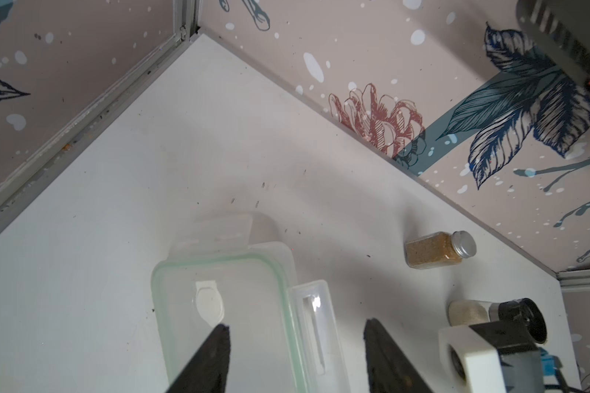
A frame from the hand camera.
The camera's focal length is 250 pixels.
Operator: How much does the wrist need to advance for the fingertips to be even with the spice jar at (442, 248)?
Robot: 286 millimeters
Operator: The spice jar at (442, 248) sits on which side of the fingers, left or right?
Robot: right
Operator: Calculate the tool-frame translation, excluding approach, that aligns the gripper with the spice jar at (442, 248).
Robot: right 261 millimeters and down 195 millimeters
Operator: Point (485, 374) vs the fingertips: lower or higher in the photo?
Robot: lower
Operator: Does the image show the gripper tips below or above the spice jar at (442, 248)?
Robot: below
